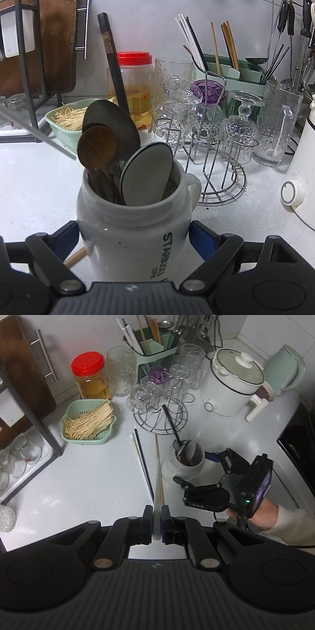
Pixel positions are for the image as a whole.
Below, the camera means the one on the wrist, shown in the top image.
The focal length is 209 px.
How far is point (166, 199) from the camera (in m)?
0.104
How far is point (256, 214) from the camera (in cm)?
26.2
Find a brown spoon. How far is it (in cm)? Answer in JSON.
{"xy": [97, 148], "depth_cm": 11.0}
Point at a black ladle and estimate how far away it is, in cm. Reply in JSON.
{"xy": [111, 124], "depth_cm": 10.6}
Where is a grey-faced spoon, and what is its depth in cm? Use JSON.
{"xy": [146, 173], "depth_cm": 11.4}
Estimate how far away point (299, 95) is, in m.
0.283
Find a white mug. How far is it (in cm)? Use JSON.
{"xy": [132, 226], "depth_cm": 10.3}
